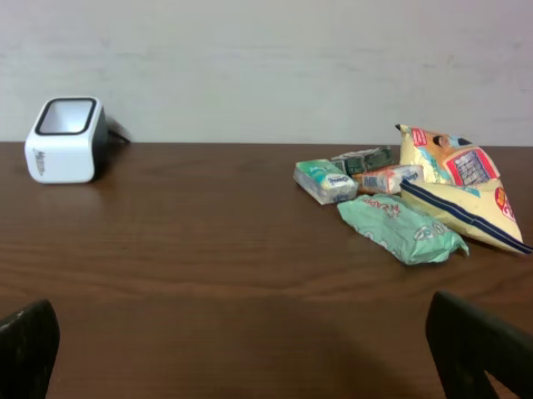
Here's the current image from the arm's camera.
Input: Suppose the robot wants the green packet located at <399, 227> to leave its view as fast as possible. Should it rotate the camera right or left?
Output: left
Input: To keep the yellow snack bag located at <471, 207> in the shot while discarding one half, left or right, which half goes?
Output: left
